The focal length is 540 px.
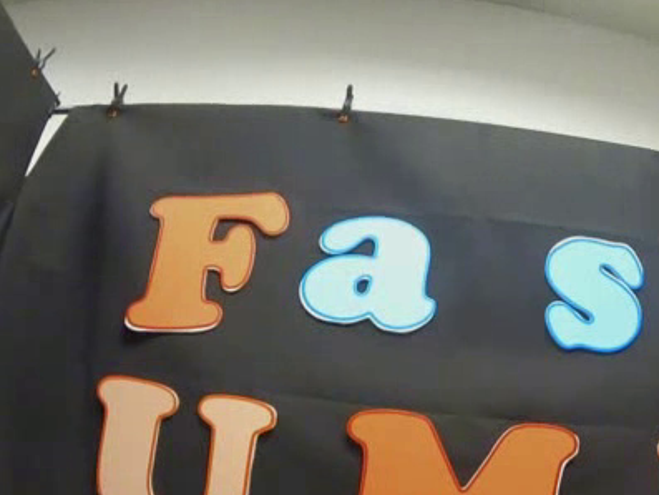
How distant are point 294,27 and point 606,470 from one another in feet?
7.292

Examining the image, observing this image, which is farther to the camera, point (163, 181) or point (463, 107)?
point (463, 107)

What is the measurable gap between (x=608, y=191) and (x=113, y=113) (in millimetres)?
1132

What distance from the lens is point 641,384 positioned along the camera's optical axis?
707mm

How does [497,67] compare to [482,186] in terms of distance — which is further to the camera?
[497,67]

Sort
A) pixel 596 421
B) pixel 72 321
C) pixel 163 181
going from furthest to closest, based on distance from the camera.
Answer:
1. pixel 163 181
2. pixel 72 321
3. pixel 596 421

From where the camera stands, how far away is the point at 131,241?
956 millimetres

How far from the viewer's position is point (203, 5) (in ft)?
7.500

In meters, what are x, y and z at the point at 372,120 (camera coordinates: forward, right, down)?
(1.091, 0.086, -0.306)

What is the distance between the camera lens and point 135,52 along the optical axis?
219.8cm

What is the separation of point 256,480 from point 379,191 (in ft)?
1.976

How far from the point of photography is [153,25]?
2.263m

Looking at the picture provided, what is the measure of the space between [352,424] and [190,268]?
41.5 cm

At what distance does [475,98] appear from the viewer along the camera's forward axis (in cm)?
198.8

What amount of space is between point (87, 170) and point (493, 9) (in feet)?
6.606

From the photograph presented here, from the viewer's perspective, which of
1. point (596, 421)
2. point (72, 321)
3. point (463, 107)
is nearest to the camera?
point (596, 421)

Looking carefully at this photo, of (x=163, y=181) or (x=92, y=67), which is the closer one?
(x=163, y=181)

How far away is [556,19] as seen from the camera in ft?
7.079

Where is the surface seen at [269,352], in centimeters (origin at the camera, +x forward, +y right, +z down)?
(80.9, -9.5, 18.5)

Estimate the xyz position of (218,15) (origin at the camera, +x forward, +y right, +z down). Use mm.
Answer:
(2251, -542, -1242)

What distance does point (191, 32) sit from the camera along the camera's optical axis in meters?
2.219

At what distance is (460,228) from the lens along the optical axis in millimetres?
901

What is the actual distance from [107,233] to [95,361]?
0.291 m
